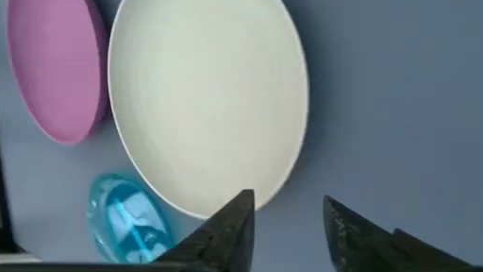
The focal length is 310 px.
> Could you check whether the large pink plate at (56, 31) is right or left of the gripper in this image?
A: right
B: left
B
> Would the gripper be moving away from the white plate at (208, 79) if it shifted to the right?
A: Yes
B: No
A
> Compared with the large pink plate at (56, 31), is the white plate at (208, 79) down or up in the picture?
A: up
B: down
B
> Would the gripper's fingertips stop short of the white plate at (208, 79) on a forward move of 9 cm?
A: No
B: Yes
B
